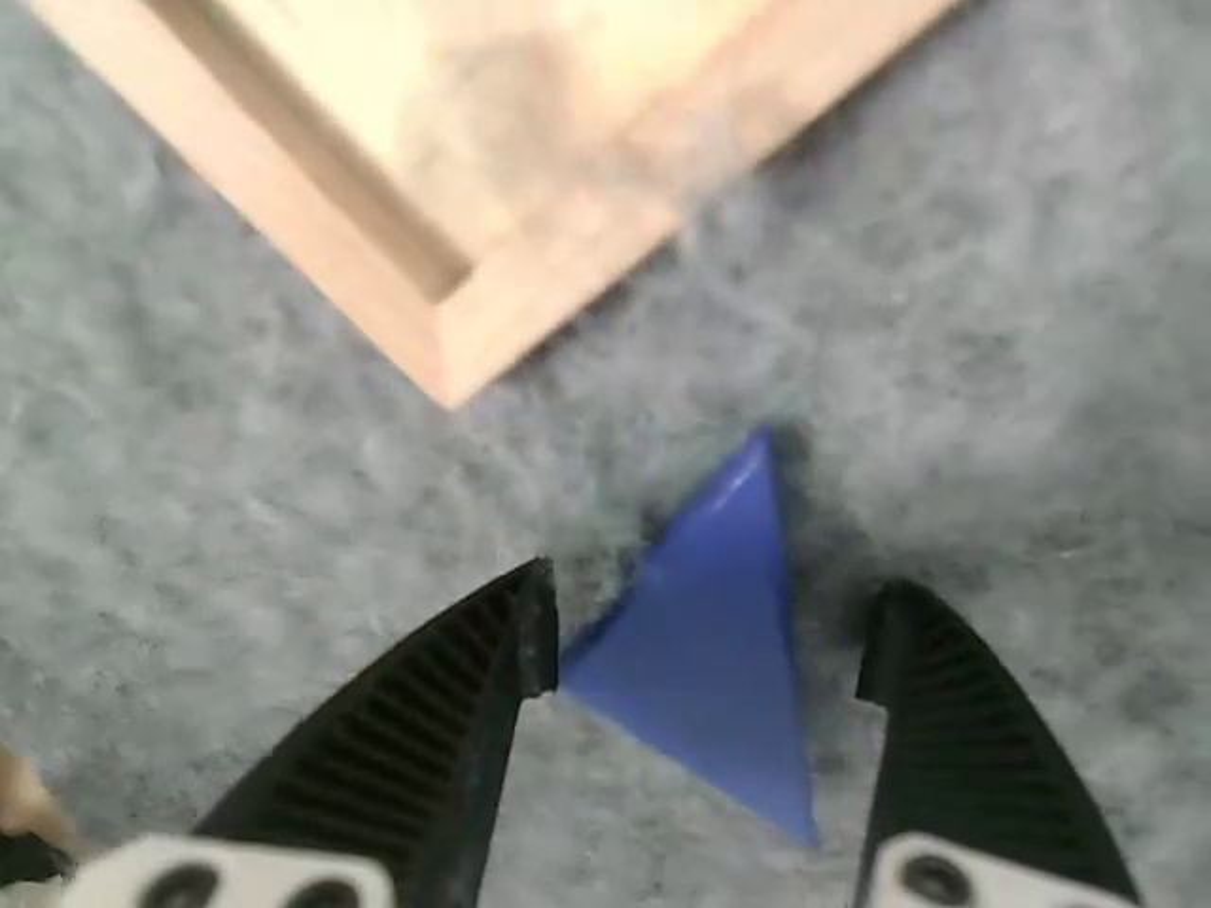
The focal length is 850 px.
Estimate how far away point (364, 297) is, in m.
0.095
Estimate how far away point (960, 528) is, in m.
0.107
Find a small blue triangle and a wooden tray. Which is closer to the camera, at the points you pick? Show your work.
Small blue triangle: pixel (729, 663), depth ≈ 11.8 cm
Wooden tray: pixel (455, 284), depth ≈ 9.6 cm
Depths: 9.6 < 11.8
Answer: wooden tray
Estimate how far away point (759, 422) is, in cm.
10.3
